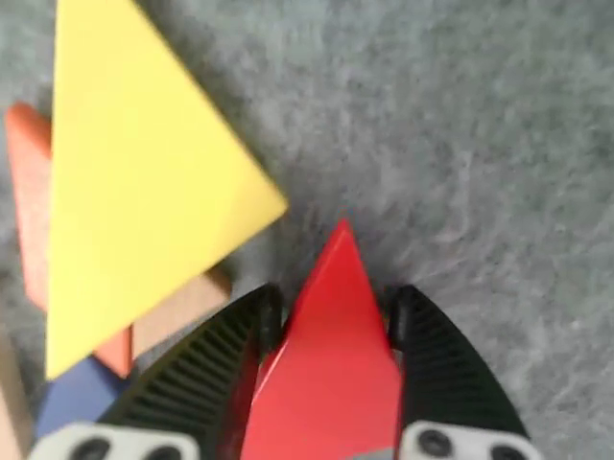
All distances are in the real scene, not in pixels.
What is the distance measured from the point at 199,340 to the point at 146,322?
0.026 m

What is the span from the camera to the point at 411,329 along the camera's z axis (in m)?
0.103

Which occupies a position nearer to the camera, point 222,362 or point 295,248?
point 222,362

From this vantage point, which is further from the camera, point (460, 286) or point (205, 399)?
point (460, 286)

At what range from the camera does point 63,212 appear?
0.091 metres

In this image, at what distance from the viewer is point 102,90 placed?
0.085 meters

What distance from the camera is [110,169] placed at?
0.089m

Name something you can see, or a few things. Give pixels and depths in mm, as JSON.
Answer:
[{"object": "large yellow triangle", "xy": [135, 183], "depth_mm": 91}]

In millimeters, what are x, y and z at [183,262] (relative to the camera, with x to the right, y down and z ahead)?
(-30, 7, 98)

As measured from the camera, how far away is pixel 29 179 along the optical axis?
3.79 inches

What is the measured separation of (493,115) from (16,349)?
0.148 m

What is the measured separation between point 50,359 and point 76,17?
0.246 ft

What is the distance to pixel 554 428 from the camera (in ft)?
0.463

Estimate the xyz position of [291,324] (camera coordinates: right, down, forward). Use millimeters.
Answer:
(-7, 24, 112)

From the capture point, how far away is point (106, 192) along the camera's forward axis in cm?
9.1

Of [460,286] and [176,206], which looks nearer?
[176,206]

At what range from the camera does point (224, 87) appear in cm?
9.6

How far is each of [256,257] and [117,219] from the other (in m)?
0.036
